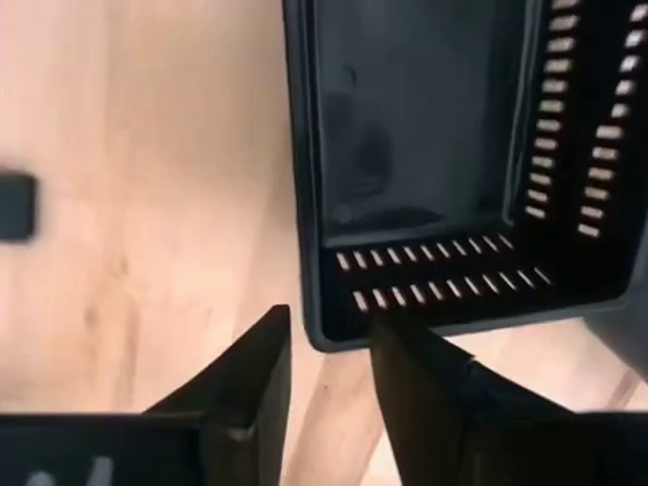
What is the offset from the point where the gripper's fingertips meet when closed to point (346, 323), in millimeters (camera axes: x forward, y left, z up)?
(27, -4, -5)

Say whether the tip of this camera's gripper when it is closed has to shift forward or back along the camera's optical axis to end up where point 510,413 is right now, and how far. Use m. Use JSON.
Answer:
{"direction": "back", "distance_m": 0.050}

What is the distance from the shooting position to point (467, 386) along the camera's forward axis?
67mm

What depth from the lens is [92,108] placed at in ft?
0.46

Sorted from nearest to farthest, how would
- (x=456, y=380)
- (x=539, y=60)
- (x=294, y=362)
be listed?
(x=456, y=380), (x=539, y=60), (x=294, y=362)

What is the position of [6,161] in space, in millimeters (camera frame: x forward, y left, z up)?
(140, 107, 28)

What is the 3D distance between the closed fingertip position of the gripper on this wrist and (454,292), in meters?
0.06

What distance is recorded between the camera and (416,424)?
7.8 cm

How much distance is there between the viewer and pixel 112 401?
0.19 meters

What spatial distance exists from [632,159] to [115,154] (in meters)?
0.17

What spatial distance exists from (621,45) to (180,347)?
0.624 feet

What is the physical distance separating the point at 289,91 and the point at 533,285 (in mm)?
103

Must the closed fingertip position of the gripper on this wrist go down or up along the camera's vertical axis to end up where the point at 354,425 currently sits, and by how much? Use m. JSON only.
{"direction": "down", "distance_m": 0.075}

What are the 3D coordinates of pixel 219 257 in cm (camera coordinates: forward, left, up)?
(17.2, 4.2, -0.6)

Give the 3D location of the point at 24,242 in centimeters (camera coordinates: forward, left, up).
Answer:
(15.0, 10.8, 0.0)

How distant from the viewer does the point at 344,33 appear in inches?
5.94

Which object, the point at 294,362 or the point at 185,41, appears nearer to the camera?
the point at 185,41

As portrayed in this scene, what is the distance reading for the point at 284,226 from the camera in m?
0.17

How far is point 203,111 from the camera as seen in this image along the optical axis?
0.15m

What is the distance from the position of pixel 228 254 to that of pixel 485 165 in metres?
0.11

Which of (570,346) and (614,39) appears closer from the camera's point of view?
(614,39)

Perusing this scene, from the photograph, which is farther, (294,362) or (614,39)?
(294,362)

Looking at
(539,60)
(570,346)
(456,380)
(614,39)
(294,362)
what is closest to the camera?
(456,380)

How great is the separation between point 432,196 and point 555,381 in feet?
0.44

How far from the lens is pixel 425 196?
17.9 centimetres

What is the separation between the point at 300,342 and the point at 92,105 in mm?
126

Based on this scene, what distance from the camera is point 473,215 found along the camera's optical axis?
7.27 inches
